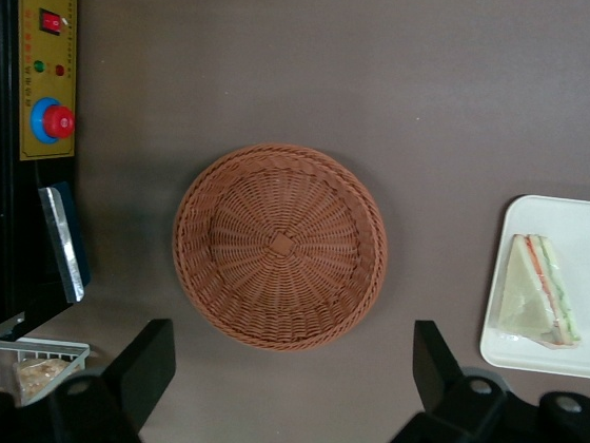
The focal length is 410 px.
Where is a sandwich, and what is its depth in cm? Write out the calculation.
Location: (536, 311)
Edge pixels: (537, 342), (552, 247)
Span in pixels = √((552 − 537)² + (342 − 247)²) = 96 px
Actual span ≈ 13.3 cm
Depth = focal length × actual span / span in pixels = 410 × 13.3 / 96 = 56.8 cm
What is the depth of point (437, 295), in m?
0.606
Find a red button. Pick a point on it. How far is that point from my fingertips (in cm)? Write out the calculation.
Where the fingertips would meet: at (296, 326), depth ≈ 16.3 cm
Red button: at (58, 118), depth ≈ 51.5 cm
Forward = object depth − fingertip depth = 51.5 − 16.3 = 35.2 cm
Right of the fingertips ≈ -32.9 cm
Down from the fingertips ≈ -15.0 cm
Distance = √(forward² + right² + down²) = √(35.2² + (-32.9)² + (-15.0)²) = 50.5 cm
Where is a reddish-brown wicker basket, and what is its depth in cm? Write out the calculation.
Location: (280, 250)
Edge pixels: (173, 246), (386, 246)
Span in pixels = 386 − 173 = 213 px
Actual span ≈ 29.1 cm
Depth = focal length × actual span / span in pixels = 410 × 29.1 / 213 = 56.0 cm
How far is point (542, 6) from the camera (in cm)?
52.0
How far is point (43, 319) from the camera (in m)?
0.554
